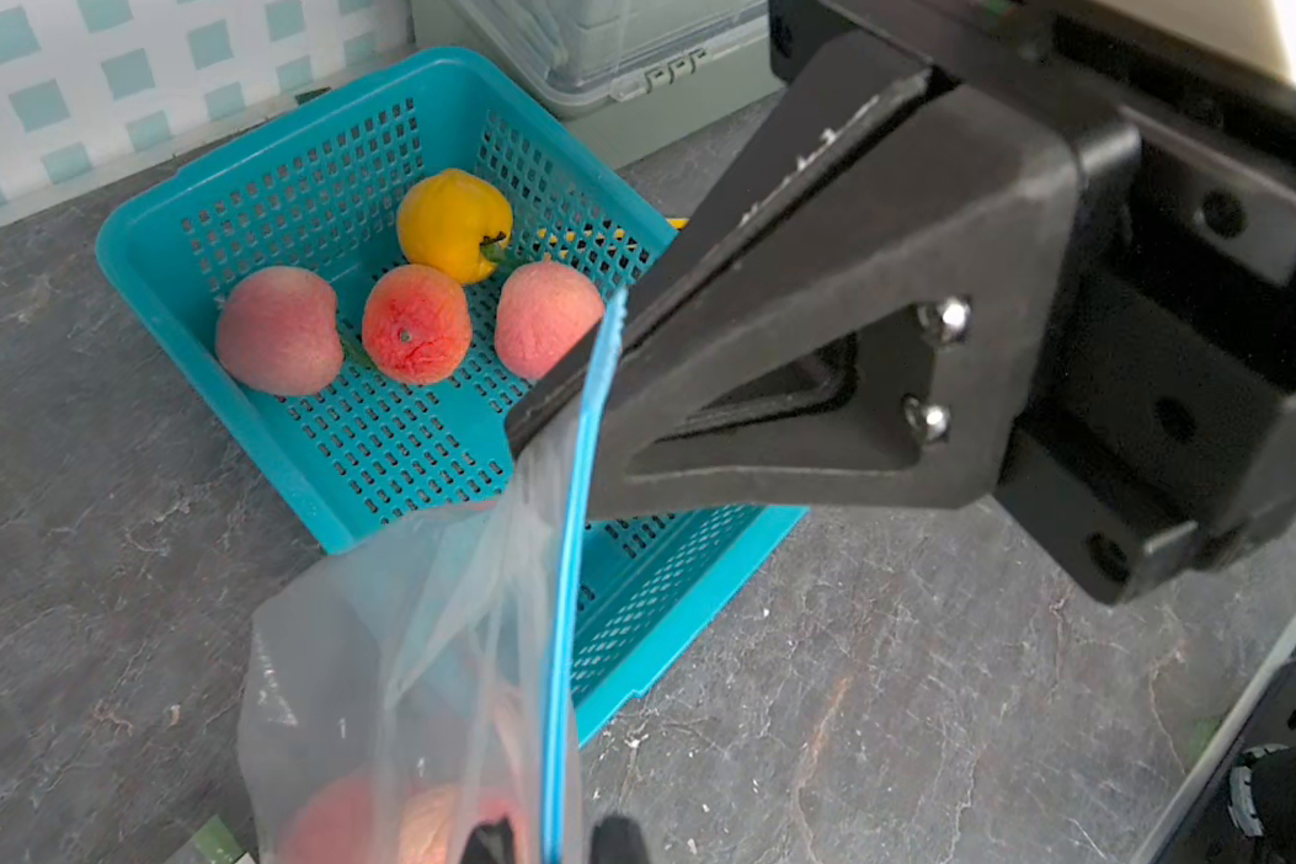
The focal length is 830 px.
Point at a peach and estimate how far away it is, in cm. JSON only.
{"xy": [277, 326], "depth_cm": 47.2}
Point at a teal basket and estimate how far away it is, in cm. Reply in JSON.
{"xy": [376, 449], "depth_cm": 50.8}
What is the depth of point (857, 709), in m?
0.477
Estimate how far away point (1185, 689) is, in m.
0.512
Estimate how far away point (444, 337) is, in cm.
49.1
